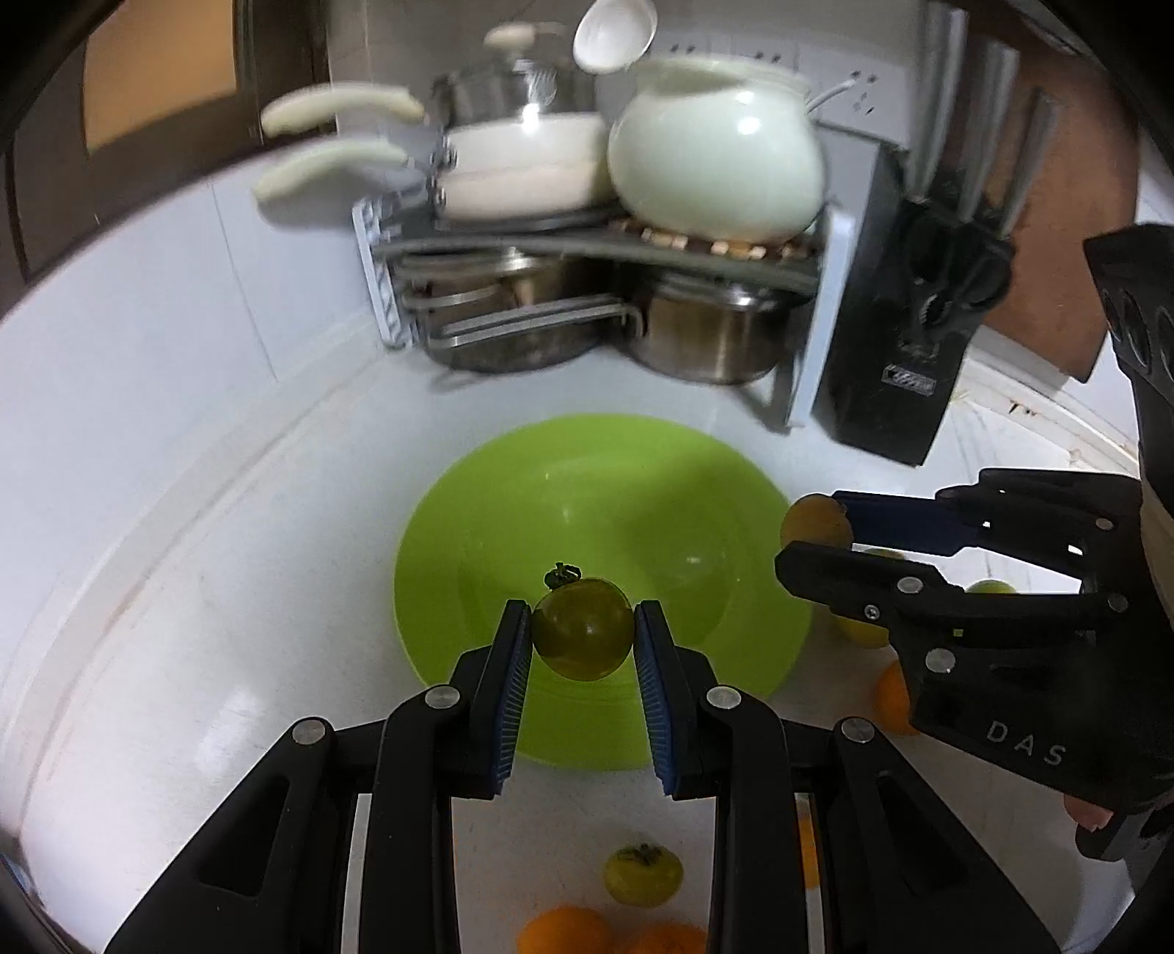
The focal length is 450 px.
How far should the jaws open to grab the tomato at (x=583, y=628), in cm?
I'd estimate 2.8 centimetres.
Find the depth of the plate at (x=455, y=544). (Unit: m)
I'd say 0.242 metres.
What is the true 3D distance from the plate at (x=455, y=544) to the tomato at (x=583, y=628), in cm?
14.8 centimetres
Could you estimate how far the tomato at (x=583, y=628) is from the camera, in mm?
Roughly 111 millimetres.
